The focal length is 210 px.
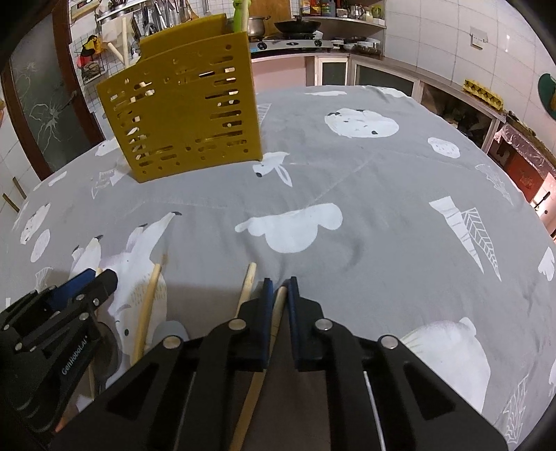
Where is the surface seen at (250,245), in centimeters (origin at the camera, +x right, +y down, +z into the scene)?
(-1.9, 1.2, 14.6)

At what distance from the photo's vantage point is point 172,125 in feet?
0.550

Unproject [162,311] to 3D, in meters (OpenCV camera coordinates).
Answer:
(-0.076, 0.054, 0.117)

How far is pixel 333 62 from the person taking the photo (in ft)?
3.535

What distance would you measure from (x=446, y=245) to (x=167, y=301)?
0.684ft

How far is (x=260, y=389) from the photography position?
8.8cm

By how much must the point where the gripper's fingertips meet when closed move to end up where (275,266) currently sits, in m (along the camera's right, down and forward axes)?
(-0.003, -0.012, 0.006)

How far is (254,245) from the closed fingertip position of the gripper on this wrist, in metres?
0.034

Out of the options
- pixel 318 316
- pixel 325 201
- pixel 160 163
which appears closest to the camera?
pixel 318 316

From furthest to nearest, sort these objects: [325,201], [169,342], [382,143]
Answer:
[382,143] → [325,201] → [169,342]

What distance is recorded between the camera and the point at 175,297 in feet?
0.405

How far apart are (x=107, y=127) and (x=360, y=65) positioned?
1801 millimetres

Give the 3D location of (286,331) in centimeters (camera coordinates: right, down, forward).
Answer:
(0.5, 5.8, 10.9)

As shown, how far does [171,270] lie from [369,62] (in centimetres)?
155.8

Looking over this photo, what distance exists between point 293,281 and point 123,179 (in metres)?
0.244

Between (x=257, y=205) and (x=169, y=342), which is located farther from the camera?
(x=257, y=205)

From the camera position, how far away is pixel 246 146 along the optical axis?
0.652ft

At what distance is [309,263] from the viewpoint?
13.5 centimetres

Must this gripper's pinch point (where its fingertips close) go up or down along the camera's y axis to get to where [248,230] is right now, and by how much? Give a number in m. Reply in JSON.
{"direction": "up", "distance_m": 0.035}

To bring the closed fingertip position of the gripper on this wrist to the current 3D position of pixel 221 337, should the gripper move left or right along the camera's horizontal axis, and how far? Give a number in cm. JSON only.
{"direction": "left", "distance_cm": 2.2}

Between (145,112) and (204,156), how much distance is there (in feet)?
0.260

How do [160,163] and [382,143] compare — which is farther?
[382,143]

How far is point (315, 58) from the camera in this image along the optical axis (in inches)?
39.35

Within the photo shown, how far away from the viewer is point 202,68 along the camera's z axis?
13.3 cm

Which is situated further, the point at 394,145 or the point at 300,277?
the point at 394,145

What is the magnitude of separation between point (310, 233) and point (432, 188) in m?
0.139

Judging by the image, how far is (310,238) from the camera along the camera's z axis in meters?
0.146
